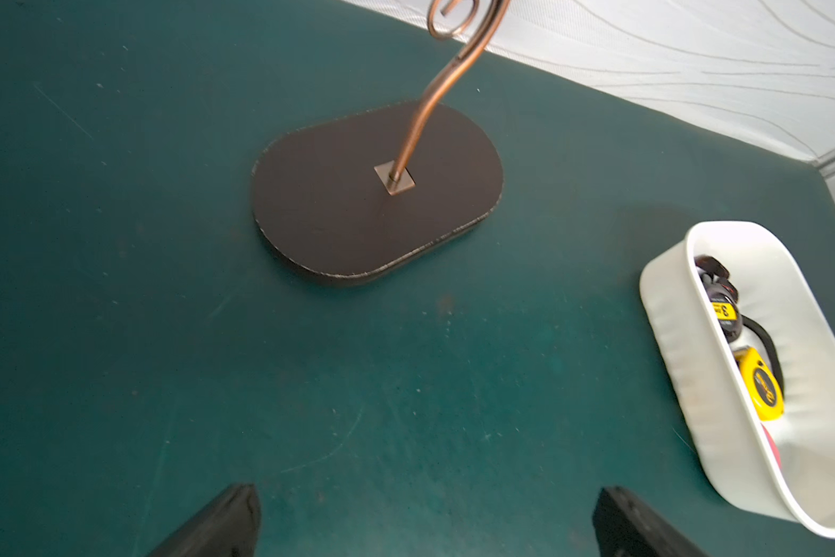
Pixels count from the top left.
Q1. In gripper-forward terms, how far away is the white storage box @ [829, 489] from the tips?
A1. 14.5 cm.

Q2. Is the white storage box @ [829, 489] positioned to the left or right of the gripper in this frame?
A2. Right.

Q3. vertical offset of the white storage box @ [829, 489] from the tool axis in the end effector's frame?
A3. Down by 18.3 cm.

